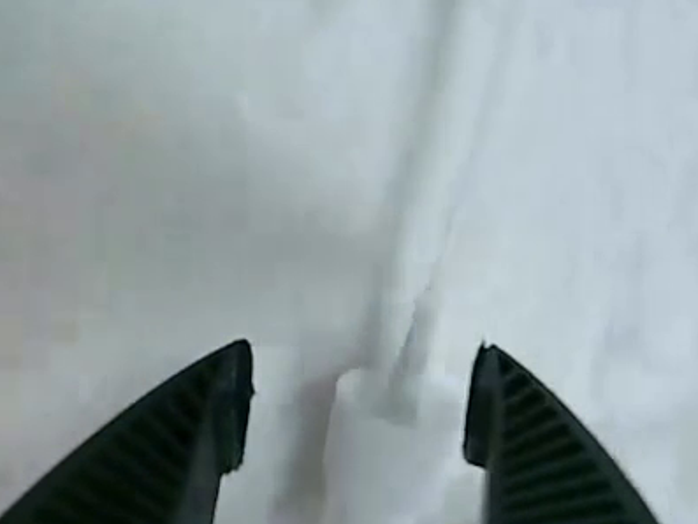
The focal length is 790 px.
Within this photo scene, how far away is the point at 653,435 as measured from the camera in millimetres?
164

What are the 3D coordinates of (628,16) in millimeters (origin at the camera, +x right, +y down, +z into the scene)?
(52, -46, 152)

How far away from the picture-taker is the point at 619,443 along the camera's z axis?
0.164 m

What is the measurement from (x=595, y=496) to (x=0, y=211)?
11.9 cm

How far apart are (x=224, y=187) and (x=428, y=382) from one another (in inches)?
2.22

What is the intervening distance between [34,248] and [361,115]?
69 mm

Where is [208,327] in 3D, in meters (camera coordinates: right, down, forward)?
(-0.028, 0.013, 0.158)

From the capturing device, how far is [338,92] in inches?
6.01

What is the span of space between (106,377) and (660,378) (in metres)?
0.112

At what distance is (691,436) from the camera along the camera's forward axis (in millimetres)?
164

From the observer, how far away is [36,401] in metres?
0.159

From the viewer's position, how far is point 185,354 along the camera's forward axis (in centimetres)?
15.9

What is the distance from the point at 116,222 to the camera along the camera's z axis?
155 millimetres

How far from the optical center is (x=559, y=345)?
16.1cm

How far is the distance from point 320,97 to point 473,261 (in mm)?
44

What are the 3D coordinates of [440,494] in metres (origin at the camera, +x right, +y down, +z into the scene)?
(0.019, 0.049, 0.164)

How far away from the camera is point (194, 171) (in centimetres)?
15.4

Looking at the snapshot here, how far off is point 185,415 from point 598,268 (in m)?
0.088
